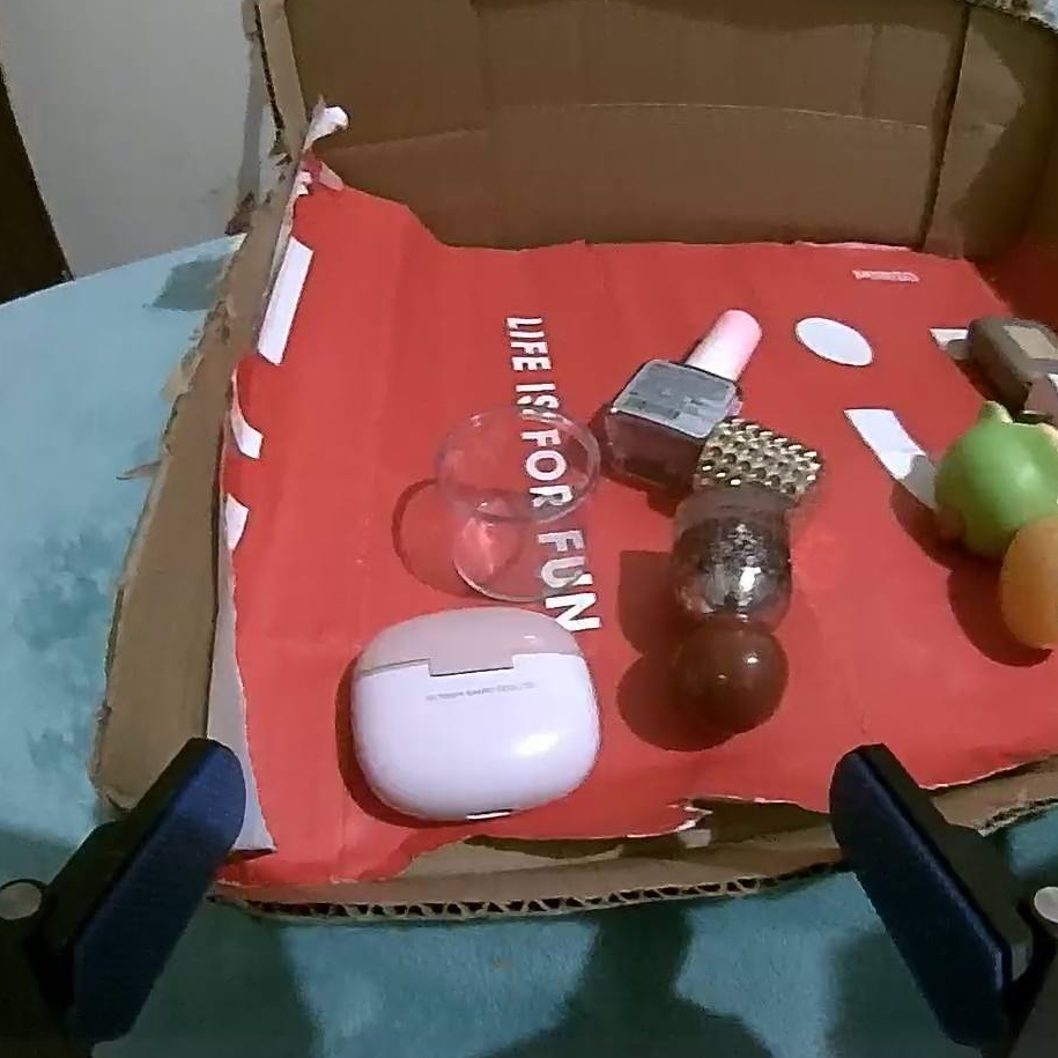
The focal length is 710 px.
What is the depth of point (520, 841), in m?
0.137
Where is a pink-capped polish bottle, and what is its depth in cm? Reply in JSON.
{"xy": [673, 398], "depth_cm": 19.9}
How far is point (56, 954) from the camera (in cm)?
5.5
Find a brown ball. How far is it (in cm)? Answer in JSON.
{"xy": [730, 680], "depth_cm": 14.3}
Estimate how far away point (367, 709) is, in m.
0.139
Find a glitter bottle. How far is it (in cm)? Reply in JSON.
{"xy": [732, 548], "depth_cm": 15.8}
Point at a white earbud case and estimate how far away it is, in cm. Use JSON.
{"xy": [473, 711], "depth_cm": 13.6}
